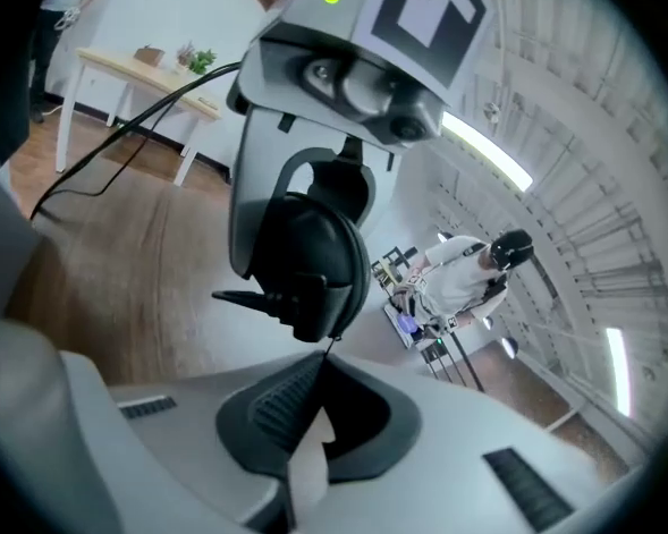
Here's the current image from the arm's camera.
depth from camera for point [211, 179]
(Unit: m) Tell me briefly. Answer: Around 1.521 m.
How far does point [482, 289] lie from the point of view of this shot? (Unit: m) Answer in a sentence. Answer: Point [482, 289] sits about 1.007 m away.
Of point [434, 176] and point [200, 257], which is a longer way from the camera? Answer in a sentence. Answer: Point [434, 176] is the farther one.
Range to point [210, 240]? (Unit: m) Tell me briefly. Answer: Approximately 0.256 m.
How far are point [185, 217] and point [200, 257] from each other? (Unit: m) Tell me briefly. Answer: Approximately 0.090 m.
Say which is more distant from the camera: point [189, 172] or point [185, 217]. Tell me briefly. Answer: Point [189, 172].
